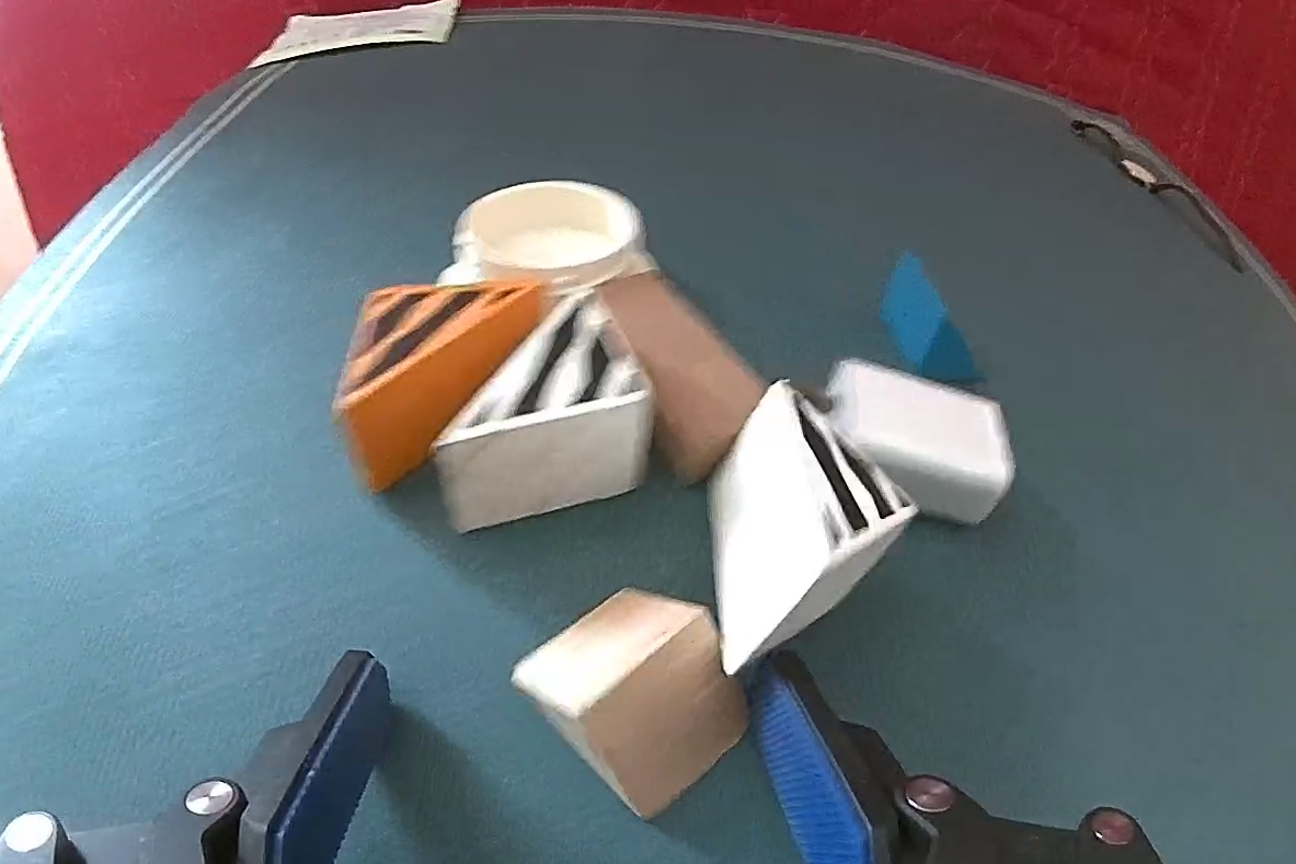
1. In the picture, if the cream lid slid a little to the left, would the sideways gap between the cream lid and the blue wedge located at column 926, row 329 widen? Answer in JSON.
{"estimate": "yes"}
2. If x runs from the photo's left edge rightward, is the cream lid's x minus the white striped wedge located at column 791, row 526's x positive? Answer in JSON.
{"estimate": "no"}
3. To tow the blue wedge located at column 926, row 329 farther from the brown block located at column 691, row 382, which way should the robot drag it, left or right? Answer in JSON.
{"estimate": "right"}
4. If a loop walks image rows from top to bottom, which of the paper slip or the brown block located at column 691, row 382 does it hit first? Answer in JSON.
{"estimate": "the paper slip"}
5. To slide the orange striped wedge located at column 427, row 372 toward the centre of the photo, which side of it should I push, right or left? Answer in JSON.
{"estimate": "left"}
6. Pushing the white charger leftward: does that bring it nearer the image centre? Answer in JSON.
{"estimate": "yes"}
